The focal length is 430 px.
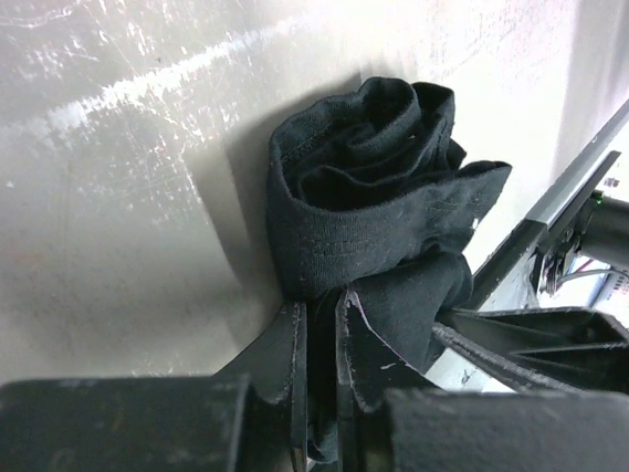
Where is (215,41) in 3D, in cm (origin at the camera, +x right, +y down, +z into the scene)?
(-2.3, -4.6, 10.3)

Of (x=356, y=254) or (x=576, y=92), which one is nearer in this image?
(x=356, y=254)

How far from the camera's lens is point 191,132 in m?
0.107

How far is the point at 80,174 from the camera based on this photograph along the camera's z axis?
91mm

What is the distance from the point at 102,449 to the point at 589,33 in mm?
360

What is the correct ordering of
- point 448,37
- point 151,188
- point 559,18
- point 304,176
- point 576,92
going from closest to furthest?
point 151,188 < point 304,176 < point 448,37 < point 559,18 < point 576,92

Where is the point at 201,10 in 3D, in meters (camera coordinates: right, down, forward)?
(-0.025, -0.051, 0.098)

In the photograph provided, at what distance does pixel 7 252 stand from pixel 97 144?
28 millimetres

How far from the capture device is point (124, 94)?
9.2cm

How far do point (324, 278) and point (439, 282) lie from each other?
0.185ft

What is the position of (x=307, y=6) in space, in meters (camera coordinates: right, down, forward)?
(-0.002, -0.062, 0.118)

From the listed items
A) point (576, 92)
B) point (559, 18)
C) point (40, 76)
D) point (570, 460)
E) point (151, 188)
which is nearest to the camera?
point (570, 460)

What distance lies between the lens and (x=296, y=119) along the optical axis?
0.124 m

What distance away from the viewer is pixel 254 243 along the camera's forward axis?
135 mm

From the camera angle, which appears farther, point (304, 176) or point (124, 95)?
point (304, 176)

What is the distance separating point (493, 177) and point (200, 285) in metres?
0.112

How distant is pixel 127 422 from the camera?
0.032 m

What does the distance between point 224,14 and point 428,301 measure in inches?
4.56

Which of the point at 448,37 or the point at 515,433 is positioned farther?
the point at 448,37

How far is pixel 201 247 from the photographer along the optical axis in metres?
0.121

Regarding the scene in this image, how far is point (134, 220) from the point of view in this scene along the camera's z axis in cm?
10.4

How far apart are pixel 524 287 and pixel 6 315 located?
1.251ft

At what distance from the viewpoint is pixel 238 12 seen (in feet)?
0.343
